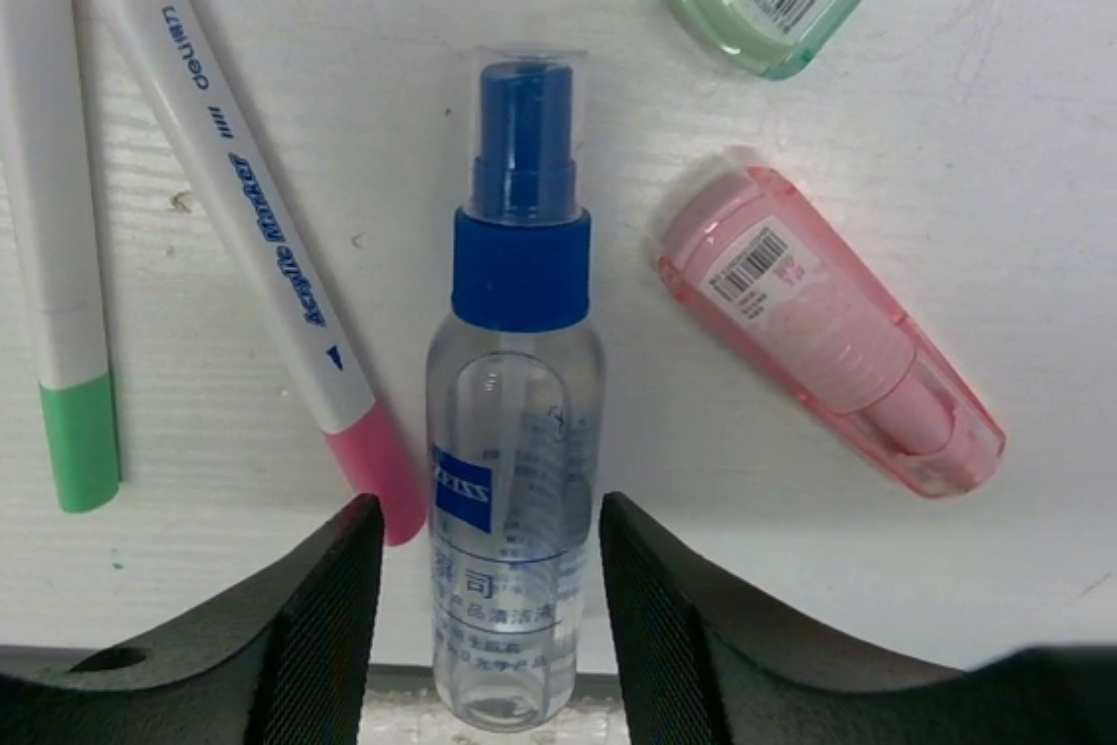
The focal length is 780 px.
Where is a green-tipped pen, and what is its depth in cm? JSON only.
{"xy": [50, 216], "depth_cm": 12.9}
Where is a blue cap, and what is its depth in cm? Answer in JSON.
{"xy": [523, 272], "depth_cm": 11.9}
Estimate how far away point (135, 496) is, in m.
0.168
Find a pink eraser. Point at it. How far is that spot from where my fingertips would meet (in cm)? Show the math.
Where the fingertips would meet: at (491, 500), depth ≈ 14.9 cm
Pink eraser: at (830, 325), depth ≈ 13.8 cm
Ahead = object depth - fingertip depth = 13.8 - 14.9 = -1.1 cm
Right of the fingertips ≈ 6.0 cm
Down from the fingertips ≈ -3.2 cm
Straight-line distance = sqrt(ahead^2 + right^2 + down^2) = sqrt((-1.1)^2 + 6.0^2 + (-3.2)^2) = 6.9 cm
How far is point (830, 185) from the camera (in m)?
0.137
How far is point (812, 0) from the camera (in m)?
0.110
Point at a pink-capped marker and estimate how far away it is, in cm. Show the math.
Location: (248, 216)
Edges: (220, 237), (283, 205)
Size in pixels = sqrt((283 - 220)^2 + (237 - 205)^2) = 71 px
Actual size ≈ 1.2 cm
Depth = focal length * actual size / size in pixels = 780 * 1.2 / 71 = 13.2 cm
